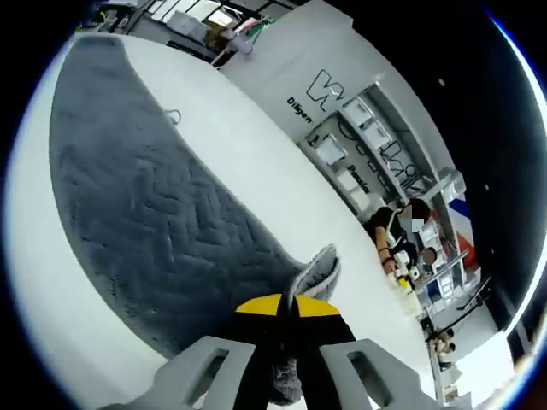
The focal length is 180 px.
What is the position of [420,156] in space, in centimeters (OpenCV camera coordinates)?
(182.0, -75.4, 182.7)

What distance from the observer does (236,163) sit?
0.28m

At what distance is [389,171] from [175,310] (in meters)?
2.22

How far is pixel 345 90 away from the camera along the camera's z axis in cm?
201.6

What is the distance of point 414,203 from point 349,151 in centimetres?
144.9

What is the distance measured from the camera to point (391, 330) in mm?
368

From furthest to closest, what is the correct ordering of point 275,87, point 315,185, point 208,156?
point 275,87 → point 315,185 → point 208,156

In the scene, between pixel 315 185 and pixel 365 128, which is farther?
pixel 365 128

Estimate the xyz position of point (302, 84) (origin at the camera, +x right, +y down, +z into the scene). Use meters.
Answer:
(0.259, -1.819, 2.070)

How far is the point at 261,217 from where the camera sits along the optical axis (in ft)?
0.80

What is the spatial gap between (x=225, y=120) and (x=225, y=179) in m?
0.22

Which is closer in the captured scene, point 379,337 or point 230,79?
point 379,337

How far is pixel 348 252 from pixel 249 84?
2.65 metres

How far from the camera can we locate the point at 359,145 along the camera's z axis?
90.88 inches

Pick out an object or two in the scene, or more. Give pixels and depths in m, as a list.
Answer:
- table [248,137]: 0.403 m
- towel [145,205]: 0.114 m

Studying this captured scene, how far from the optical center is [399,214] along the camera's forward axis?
4.133 ft

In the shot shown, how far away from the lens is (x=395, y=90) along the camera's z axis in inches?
71.53

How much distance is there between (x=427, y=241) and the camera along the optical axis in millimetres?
2077
